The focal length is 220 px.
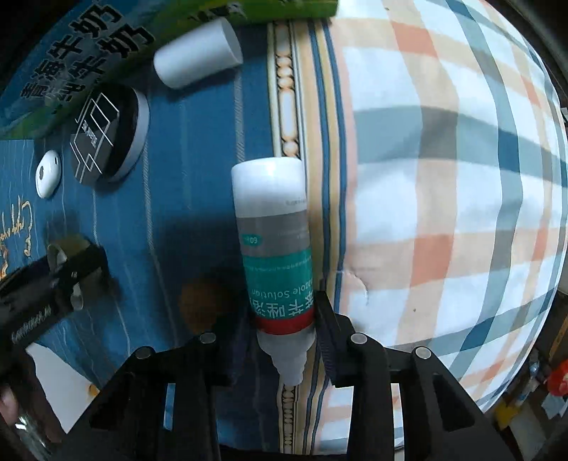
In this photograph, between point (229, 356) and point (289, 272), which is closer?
point (229, 356)

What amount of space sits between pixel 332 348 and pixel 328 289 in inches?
1.76

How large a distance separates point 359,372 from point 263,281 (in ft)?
0.176

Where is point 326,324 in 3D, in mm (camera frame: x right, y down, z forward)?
(19, 37, 88)

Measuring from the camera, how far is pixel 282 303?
92 millimetres

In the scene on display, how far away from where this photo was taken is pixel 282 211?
0.274 ft

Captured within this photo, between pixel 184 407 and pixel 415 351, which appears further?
pixel 415 351

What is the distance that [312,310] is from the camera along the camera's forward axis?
0.335 feet

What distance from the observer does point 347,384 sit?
0.205ft

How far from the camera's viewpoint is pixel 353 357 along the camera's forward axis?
6.7cm

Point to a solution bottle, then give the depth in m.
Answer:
(275, 245), 0.087 m

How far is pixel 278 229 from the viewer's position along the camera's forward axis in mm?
85

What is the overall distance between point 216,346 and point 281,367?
1.97 inches

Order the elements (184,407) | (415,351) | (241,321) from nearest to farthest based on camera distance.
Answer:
(184,407) < (415,351) < (241,321)

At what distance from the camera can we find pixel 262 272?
0.299ft

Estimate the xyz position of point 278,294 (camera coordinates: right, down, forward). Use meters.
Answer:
(-0.002, 0.023, 0.091)

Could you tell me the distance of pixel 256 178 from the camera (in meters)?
0.081
